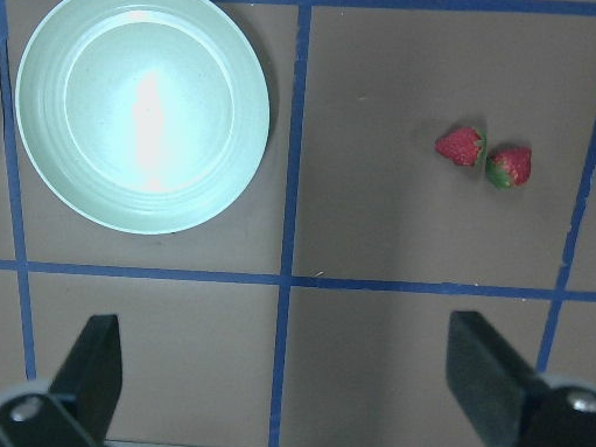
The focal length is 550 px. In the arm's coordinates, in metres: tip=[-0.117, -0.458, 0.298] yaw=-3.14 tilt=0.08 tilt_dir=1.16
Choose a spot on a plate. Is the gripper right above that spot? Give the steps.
Plate: pixel (142, 92)
Going straight down, the gripper lands at: (278, 135)
Gap right in the image ~ -0.107 m
Gap up in the image ~ 0.036 m
Image right, in the arm's axes = (cos(yaw), sin(yaw)) = (cos(-3.14), sin(-3.14)) = (-1.000, -0.002)
Image up, in the arm's axes = (-sin(yaw), cos(yaw)) = (0.002, -1.000)
Move = gap right * image right + gap up * image up = -0.107 * (-1.000, -0.002) + 0.036 * (0.002, -1.000) = (0.107, -0.036) m
Goal = tip + move = (-0.117, -0.458) + (0.107, -0.036) = (-0.010, -0.494) m
Distance to move = sqrt(0.107**2 + (-0.036)**2) = 0.113 m
Lined up (within 0.02 m)? 0.113 >= 0.02, so no
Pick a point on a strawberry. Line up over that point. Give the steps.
Strawberry: pixel (463, 146)
Going straight down, the gripper lands at: (278, 135)
Gap right in the image ~ 0.140 m
Gap up in the image ~ -0.004 m
Image right, in the arm's axes = (cos(yaw), sin(yaw)) = (cos(-3.14), sin(-3.14)) = (-1.000, -0.002)
Image up, in the arm's axes = (-sin(yaw), cos(yaw)) = (0.002, -1.000)
Move = gap right * image right + gap up * image up = 0.140 * (-1.000, -0.002) + (-0.004) * (0.002, -1.000) = (-0.140, 0.004) m
Goal = tip + move = (-0.117, -0.458) + (-0.140, 0.004) = (-0.257, -0.454) m
Distance to move = sqrt((-0.140)**2 + 0.004**2) = 0.140 m
Lined up before the move (within 0.02 m)? 0.140 >= 0.02, so no
